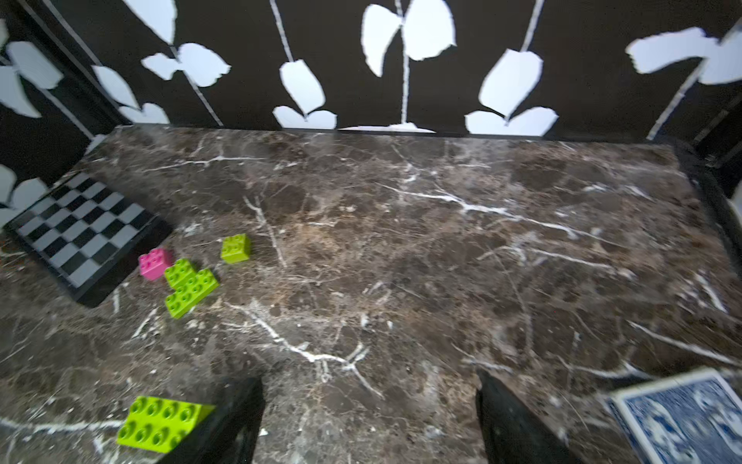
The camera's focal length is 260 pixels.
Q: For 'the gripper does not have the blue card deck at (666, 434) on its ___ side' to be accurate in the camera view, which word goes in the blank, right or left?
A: Left
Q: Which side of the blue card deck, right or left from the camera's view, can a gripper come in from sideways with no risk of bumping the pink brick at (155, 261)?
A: Right
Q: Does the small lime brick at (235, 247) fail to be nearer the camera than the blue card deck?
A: Yes
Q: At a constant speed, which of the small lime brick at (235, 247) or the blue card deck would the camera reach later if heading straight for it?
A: The small lime brick
